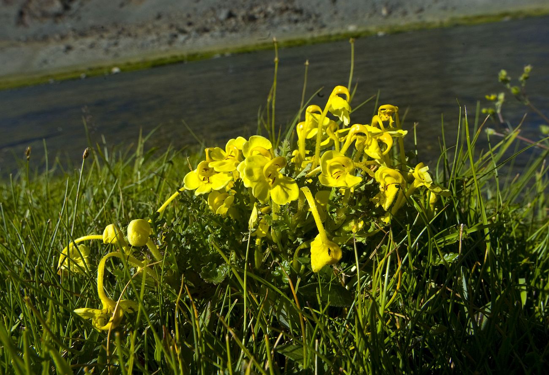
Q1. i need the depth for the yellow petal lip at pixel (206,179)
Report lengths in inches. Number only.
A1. 10

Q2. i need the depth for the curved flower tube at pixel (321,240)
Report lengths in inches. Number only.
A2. 9

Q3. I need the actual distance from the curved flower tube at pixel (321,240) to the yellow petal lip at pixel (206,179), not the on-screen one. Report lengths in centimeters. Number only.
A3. 6

